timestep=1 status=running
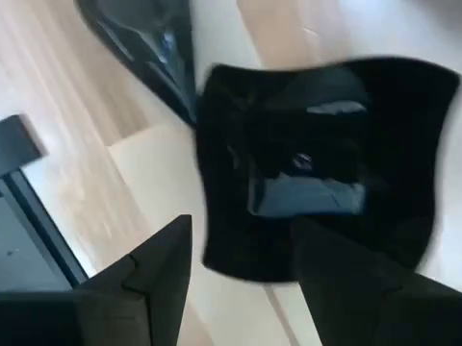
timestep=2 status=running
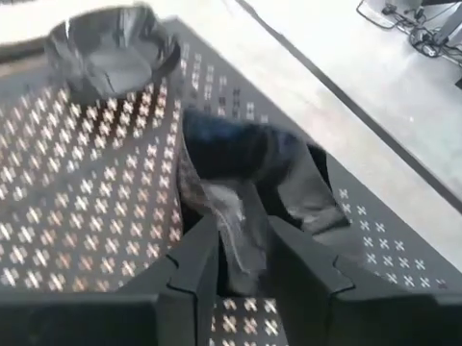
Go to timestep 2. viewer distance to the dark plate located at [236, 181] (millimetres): 198
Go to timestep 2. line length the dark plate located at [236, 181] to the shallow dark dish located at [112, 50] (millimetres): 133
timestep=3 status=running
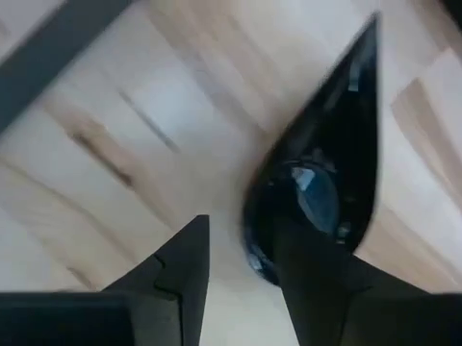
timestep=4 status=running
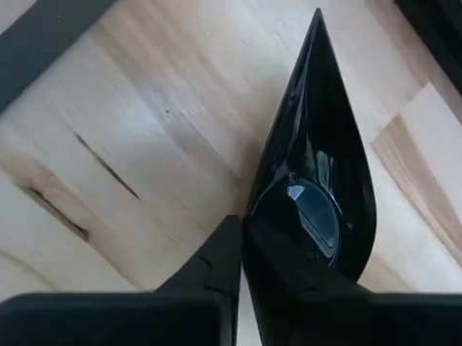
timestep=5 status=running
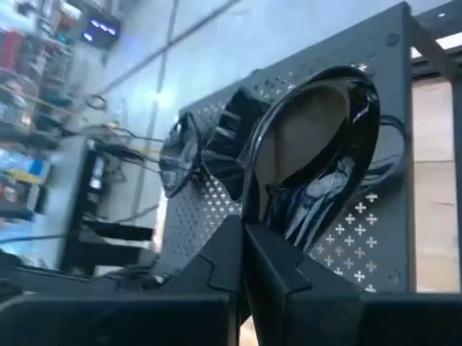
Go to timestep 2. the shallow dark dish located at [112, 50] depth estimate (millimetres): 224
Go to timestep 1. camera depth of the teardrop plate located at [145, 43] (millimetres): 125
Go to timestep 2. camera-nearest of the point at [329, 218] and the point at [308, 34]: point at [329, 218]
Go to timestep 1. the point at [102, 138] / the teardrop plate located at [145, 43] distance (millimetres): 56
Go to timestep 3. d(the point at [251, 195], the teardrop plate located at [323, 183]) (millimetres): 27
